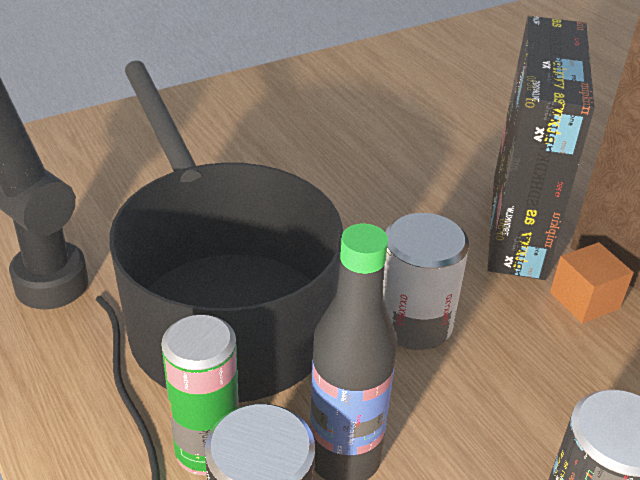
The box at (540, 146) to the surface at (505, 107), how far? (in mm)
371 mm
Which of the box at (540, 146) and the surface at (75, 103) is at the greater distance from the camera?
the surface at (75, 103)
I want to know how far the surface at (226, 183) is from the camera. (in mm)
819 mm
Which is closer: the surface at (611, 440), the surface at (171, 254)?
the surface at (611, 440)
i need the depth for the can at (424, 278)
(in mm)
725 mm
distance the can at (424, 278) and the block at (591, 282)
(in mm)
180 mm
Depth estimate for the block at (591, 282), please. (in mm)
795 mm
